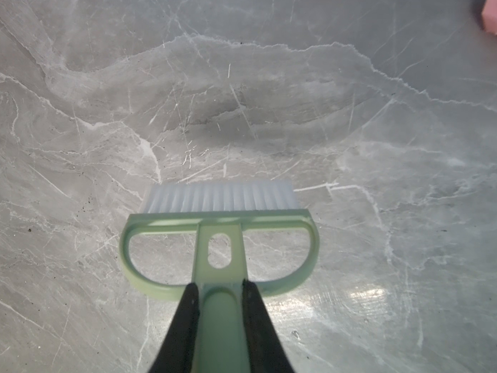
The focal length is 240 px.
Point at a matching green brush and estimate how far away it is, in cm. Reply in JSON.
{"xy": [220, 341], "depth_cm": 6.6}
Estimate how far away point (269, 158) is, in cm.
20.7
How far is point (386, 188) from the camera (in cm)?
18.4
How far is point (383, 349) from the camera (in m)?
0.185
